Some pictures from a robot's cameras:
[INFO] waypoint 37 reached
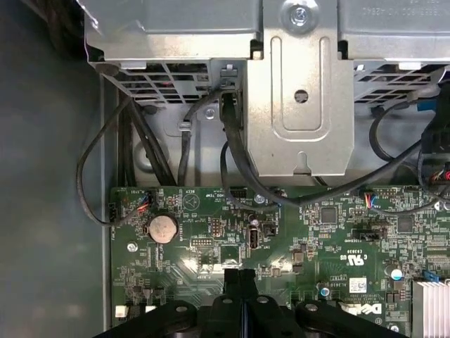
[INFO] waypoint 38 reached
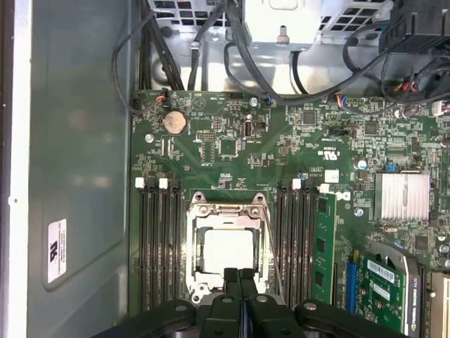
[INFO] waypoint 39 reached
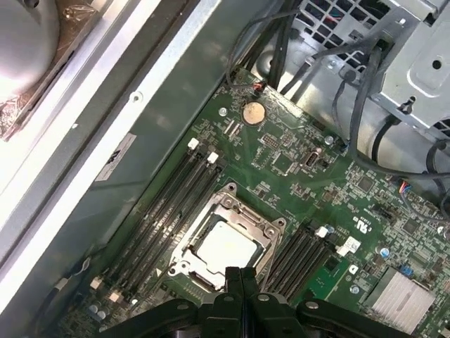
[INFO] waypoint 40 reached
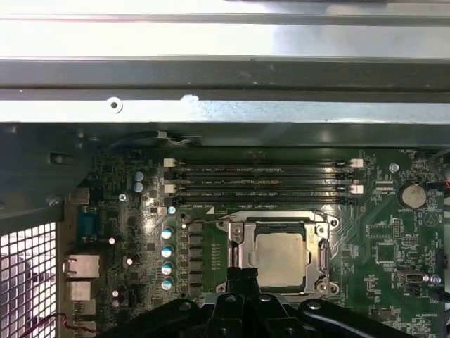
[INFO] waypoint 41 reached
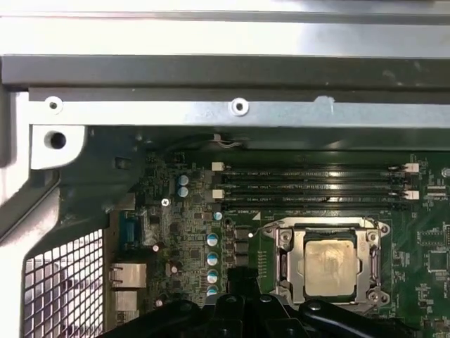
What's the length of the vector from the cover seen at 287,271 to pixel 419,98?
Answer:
approx. 17.2 cm
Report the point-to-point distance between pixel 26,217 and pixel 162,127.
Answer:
approx. 5.5 cm
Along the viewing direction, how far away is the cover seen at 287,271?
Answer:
approx. 21.7 cm
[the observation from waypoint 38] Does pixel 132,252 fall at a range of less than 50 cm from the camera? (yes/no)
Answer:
yes
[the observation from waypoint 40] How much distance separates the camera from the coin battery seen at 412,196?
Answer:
approx. 22.9 cm
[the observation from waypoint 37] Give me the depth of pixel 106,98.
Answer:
approx. 20.0 cm
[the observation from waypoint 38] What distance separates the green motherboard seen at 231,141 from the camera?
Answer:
approx. 25.5 cm
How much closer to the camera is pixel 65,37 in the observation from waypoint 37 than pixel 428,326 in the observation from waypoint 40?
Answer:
10.0 cm
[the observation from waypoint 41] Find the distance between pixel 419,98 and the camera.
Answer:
approx. 7.5 cm
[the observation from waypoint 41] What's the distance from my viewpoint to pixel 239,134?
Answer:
approx. 17.7 cm
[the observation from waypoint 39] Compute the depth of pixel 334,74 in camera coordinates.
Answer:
approx. 27.0 cm
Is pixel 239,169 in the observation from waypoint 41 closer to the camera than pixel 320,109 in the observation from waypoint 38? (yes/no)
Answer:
yes
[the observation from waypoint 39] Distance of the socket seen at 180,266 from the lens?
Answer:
approx. 25.0 cm
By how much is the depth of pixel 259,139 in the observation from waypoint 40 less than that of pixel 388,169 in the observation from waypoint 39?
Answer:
4.4 cm
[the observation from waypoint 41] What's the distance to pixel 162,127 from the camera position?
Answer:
approx. 7.9 cm
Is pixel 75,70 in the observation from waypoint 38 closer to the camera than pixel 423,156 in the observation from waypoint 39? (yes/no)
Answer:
yes
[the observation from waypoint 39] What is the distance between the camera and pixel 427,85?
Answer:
approx. 17.5 cm
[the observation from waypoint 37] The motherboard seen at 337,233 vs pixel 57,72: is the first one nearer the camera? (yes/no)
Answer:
no
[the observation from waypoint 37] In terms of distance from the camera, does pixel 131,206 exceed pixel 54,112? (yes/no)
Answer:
yes
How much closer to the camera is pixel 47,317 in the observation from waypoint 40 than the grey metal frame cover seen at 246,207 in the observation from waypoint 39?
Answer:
6.6 cm
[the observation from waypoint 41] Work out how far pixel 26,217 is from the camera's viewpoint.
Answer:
approx. 9.0 cm
